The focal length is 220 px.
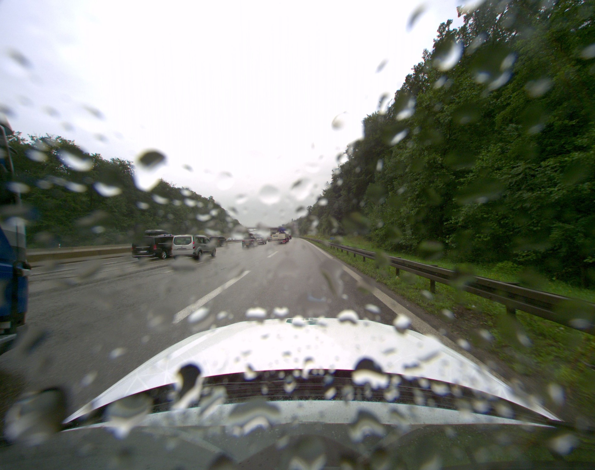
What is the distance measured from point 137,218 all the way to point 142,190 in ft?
37.4

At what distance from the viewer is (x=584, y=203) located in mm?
6705

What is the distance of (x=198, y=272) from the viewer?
970cm

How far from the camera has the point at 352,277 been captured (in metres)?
7.69

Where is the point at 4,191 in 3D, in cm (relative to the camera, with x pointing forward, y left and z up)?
(248, 332, 47)

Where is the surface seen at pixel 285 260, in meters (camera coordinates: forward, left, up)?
(13.60, 1.01, -1.61)

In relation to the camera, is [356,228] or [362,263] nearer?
[362,263]

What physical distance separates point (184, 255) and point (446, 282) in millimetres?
15055

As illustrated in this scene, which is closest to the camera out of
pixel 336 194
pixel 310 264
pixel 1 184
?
pixel 1 184

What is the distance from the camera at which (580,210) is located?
6.68 meters

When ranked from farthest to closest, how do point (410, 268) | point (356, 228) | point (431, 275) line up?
1. point (356, 228)
2. point (410, 268)
3. point (431, 275)

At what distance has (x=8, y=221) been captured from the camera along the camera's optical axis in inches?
103

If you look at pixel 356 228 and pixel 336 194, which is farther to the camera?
pixel 336 194

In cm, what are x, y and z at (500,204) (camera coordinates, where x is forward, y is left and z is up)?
(988, -880, 127)

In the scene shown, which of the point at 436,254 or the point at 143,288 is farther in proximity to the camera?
the point at 436,254

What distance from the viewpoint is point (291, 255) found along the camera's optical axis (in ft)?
56.3

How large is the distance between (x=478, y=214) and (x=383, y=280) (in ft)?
19.6

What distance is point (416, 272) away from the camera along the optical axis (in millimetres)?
5444

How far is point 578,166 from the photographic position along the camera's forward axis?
21.4 feet

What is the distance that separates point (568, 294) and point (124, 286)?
39.5ft

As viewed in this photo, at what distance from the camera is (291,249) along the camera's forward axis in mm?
23830

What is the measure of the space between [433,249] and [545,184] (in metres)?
7.91

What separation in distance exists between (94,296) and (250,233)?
27372 millimetres
